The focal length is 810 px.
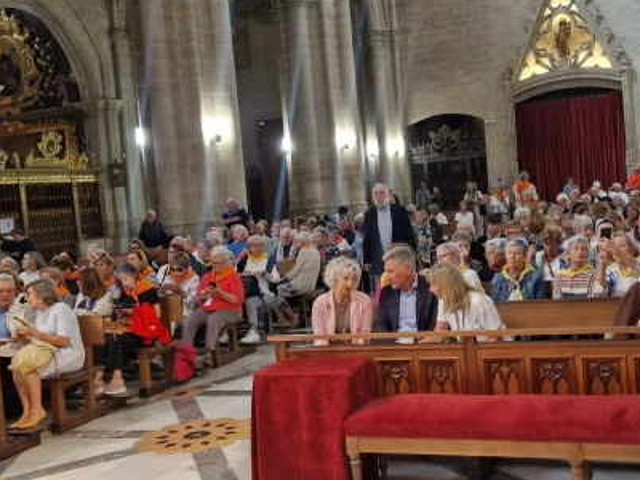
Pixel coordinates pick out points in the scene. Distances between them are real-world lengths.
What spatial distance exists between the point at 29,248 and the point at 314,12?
9.00 m

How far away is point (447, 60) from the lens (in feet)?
72.9

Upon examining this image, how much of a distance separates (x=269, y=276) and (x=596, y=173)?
14.6 metres

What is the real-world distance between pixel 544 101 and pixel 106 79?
1146cm

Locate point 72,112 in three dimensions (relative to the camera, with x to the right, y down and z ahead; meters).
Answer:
(-6.16, -3.18, 20.50)

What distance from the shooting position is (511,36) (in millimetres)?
21369

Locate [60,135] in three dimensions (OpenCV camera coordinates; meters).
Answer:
(-6.45, -2.61, 20.44)

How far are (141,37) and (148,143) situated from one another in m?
1.73

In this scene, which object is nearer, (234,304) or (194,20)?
(234,304)

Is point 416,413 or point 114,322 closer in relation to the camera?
point 416,413

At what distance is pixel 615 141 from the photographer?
68.4ft

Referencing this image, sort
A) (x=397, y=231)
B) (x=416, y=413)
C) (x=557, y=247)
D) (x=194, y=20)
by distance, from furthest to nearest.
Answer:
(x=194, y=20), (x=397, y=231), (x=557, y=247), (x=416, y=413)

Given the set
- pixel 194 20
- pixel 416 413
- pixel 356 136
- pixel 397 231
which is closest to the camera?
pixel 416 413

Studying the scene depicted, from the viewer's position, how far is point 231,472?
504cm

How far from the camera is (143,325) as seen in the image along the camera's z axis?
7.21m

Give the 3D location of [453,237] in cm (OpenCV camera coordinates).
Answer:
(124, -2, 748)

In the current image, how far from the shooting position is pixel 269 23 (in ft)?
79.9

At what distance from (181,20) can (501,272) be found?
30.0 ft

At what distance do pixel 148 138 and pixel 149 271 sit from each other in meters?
5.74

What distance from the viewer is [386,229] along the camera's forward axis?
8.25 meters

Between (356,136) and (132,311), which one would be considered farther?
(356,136)

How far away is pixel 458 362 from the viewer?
456 centimetres

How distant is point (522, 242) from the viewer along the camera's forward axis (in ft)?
20.5
